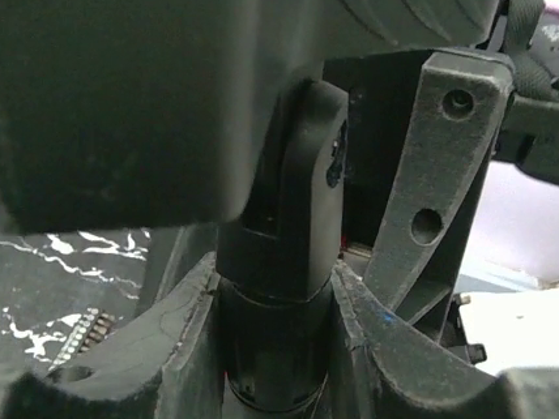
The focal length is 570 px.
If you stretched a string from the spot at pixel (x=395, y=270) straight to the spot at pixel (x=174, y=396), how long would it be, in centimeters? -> roughly 9 centimeters
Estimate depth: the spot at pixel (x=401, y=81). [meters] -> roughly 0.16 meters
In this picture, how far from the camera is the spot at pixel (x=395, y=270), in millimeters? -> roughly 152 millimeters
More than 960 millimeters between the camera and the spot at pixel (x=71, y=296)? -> no
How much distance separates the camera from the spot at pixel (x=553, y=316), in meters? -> roughly 0.36 meters
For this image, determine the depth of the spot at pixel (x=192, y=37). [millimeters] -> roughly 57 millimeters
